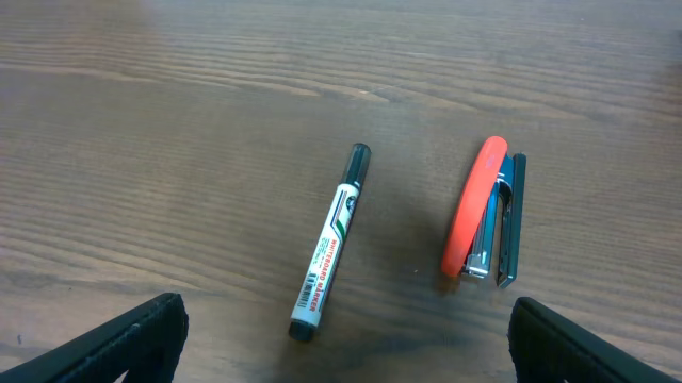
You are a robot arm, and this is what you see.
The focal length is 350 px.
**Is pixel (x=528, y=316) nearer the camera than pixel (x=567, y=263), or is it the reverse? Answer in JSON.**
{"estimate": "pixel (x=528, y=316)"}

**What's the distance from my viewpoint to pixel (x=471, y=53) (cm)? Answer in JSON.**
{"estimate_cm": 32.3}

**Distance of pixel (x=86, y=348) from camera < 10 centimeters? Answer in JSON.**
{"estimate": true}

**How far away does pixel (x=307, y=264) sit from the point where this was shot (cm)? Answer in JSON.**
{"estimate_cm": 21.9}

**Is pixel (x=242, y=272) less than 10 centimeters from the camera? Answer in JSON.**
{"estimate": false}

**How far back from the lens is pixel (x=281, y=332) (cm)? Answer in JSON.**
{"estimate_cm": 19.7}

